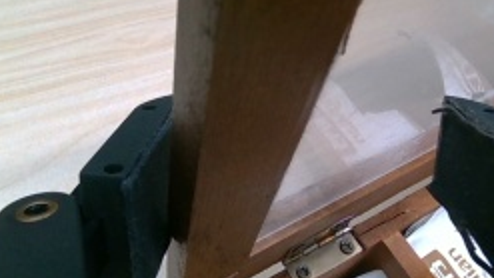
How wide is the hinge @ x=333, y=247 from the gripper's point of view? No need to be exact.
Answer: 11 millimeters
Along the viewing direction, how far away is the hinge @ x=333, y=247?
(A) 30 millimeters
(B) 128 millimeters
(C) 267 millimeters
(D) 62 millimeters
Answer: B
